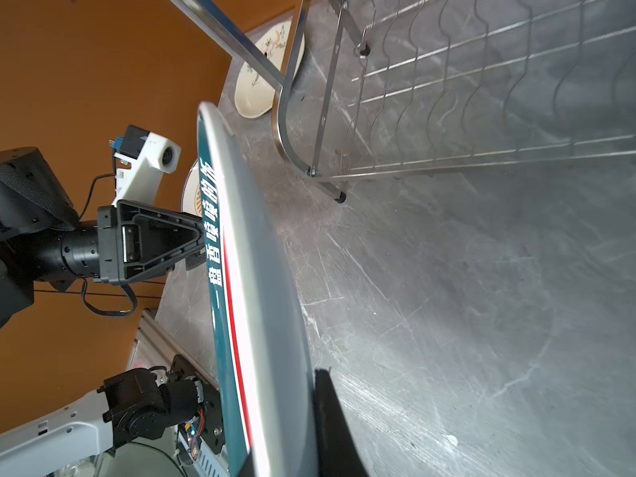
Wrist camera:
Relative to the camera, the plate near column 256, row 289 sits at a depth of 6.9 centimeters.
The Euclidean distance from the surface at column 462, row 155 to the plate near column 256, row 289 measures 31.8 centimeters.
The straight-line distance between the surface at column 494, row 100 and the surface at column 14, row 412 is 97.8 centimeters.
